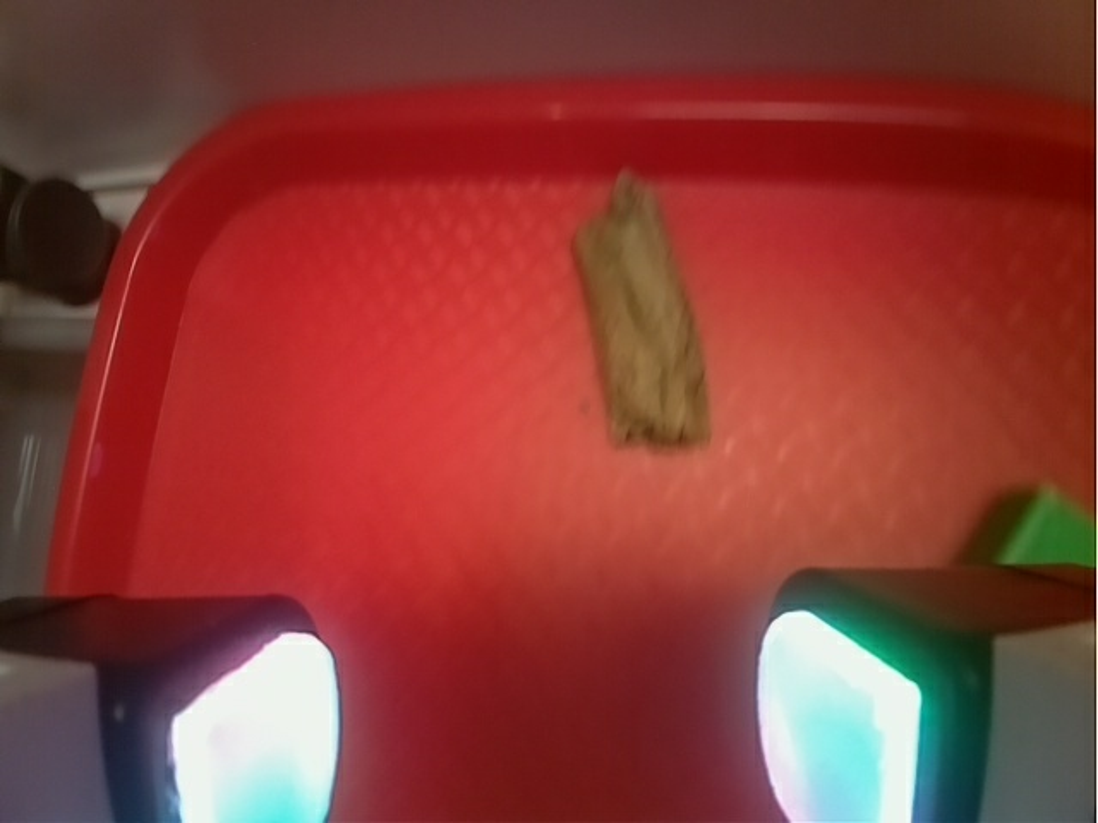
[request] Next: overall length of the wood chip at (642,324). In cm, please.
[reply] 6.7 cm
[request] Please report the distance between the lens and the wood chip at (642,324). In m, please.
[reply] 0.130 m
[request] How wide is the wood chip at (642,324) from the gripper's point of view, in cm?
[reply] 2.4 cm
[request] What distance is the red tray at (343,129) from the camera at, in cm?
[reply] 15.3 cm
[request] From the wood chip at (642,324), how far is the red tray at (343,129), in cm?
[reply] 10.0 cm
